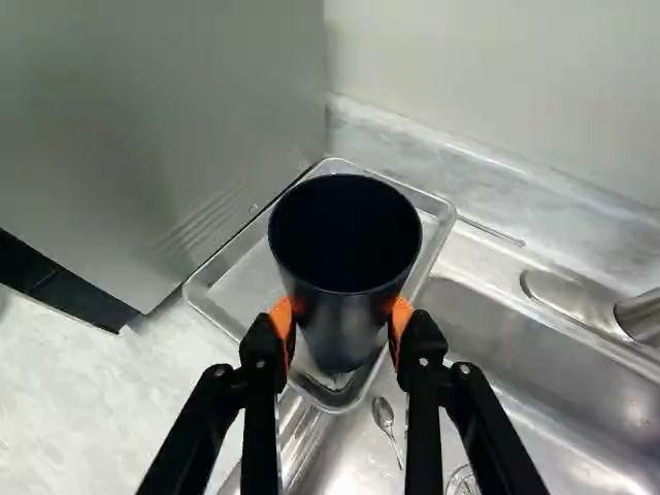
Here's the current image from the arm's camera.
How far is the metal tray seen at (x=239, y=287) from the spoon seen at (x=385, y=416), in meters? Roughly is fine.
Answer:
0.32m
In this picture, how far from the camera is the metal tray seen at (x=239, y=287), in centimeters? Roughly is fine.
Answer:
31cm
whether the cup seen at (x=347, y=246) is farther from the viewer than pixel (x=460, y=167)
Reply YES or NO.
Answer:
NO
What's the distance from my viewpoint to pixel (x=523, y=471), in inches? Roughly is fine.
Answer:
3in
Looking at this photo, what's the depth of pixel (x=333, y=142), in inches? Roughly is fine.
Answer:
17in
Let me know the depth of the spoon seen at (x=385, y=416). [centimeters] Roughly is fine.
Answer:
42cm
